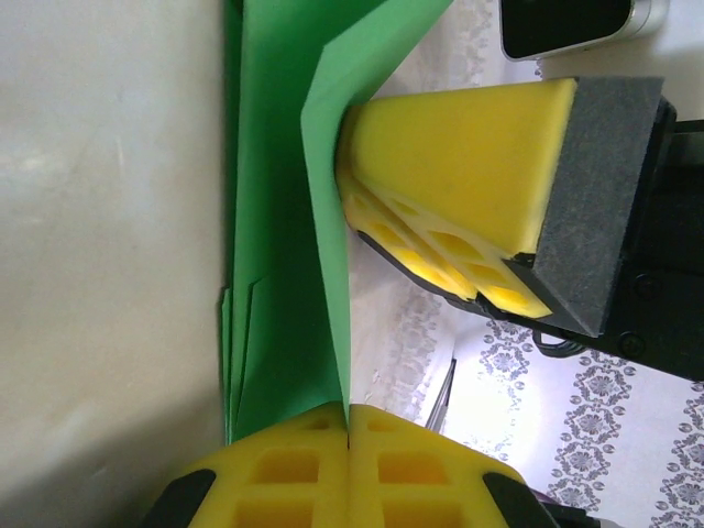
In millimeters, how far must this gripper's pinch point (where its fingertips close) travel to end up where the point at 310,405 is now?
16

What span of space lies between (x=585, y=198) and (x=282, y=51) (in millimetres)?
61

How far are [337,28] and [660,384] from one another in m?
0.68

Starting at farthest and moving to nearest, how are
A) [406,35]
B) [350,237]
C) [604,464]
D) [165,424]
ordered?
[604,464], [350,237], [406,35], [165,424]

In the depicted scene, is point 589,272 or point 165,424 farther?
point 589,272

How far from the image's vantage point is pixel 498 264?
8.3 centimetres

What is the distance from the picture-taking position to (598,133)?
3.14 inches

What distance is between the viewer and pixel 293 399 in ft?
0.33

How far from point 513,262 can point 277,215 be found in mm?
43

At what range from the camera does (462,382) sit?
67.1 centimetres

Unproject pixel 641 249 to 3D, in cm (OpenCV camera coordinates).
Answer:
(7.6, -0.5, 11.0)

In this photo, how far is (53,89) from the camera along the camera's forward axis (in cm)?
4.1

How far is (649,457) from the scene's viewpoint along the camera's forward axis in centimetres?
58.6

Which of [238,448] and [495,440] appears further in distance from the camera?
[495,440]

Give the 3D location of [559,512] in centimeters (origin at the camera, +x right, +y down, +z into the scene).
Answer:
(17.2, 19.6, 34.3)

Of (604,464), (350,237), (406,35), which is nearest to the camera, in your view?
(406,35)

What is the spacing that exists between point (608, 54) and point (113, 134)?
0.469ft

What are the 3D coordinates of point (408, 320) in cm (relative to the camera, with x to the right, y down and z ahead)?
(3.5, 2.9, 23.8)

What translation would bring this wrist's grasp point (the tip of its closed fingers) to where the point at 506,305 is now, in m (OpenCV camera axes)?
(0.038, -0.025, 0.010)

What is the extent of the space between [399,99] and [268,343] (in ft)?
0.17

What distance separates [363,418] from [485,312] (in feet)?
0.19

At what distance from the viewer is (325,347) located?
10.8 centimetres

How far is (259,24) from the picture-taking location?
63 mm

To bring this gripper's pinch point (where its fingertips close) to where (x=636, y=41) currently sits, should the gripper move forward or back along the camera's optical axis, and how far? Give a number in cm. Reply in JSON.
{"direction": "forward", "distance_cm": 3.1}

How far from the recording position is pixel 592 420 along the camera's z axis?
0.61 metres

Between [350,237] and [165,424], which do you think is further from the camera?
[350,237]

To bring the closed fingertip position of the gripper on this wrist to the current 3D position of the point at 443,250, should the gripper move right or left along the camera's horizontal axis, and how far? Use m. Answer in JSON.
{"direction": "right", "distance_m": 0.020}
